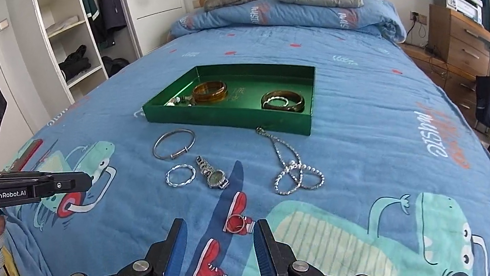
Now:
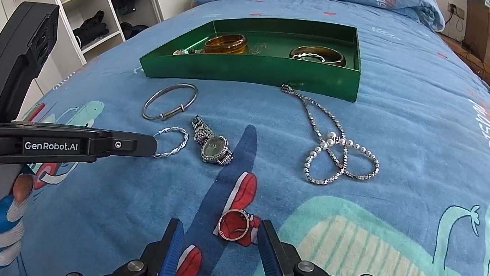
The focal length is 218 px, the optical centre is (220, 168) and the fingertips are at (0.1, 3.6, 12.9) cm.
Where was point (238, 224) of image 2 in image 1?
[238, 223]
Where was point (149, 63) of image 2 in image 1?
[151, 111]
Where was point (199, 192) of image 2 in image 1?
[210, 207]
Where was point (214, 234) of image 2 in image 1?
[224, 230]
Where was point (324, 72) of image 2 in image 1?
[287, 117]
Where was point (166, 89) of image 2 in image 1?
[169, 133]
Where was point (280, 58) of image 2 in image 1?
[254, 109]
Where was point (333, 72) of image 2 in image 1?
[293, 117]
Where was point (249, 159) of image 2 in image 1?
[239, 183]
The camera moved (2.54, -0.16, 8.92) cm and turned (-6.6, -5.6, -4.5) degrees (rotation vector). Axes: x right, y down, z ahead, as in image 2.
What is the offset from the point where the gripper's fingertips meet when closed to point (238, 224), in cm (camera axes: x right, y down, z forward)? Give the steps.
Same point in image 1: (238, 223)
Lens distortion: small
With the camera's turn undone = (238, 223) rotated by (6.6, 5.6, 4.5) degrees = (256, 199)
Parallax in y = 199 − 224 = -25 px
Pixels from centre = 199 − 168 = 31 px
Depth = (focal length × move down − pixels from centre × move ahead) / parallax = (218 × (-0.16) − 31 × 8.92) / (-25) = (-34.88 − 276.52) / (-25) = -311.4 / (-25) = 12.5 cm
Right of the camera = (x − centre x) × depth / focal length = (238 − 220) × 12.5 / 218 = 1.0 cm
Down from the camera = (y − centre y) × depth / focal length = (224 − 168) × 12.5 / 218 = 3.2 cm
From the fingertips = (right, down, depth) − fingertips = (1.0, 3.2, 12.5) − (0.1, 3.6, 12.9) = (0.9, -0.4, -0.4) cm
Between the fingers? yes
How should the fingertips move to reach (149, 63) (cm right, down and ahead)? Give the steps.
Same point in image 1: (151, 111)
Lens distortion: too large to triangulate
Estimated depth ≈ 28.5 cm
Right of the camera ≈ -10.4 cm
Down from the camera ≈ -15.5 cm
From the fingertips = (right, down, depth) − fingertips = (-10.4, -15.5, 28.5) − (0.1, 3.6, 12.9) = (-10.5, -19.1, 15.6) cm
Between the fingers? no
